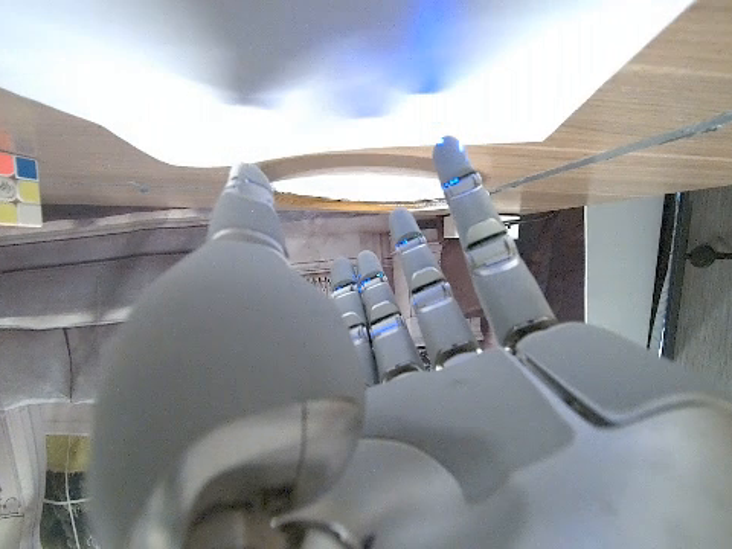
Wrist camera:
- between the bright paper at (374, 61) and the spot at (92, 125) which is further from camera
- the spot at (92, 125)
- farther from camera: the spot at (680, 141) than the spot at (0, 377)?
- no
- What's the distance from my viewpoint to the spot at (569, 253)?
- 0.818 meters
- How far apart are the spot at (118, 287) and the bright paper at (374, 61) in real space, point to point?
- 0.766 meters
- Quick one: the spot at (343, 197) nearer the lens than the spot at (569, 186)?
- no
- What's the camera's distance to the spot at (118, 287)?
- 0.686 meters
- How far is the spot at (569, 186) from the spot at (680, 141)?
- 0.182 meters
